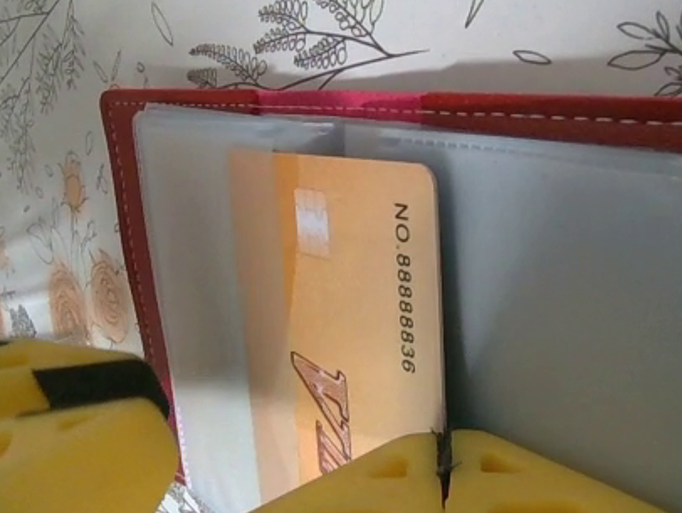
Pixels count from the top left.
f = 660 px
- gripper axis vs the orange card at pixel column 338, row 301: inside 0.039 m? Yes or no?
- Yes
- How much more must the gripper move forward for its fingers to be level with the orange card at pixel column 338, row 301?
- Approx. 1.7 cm
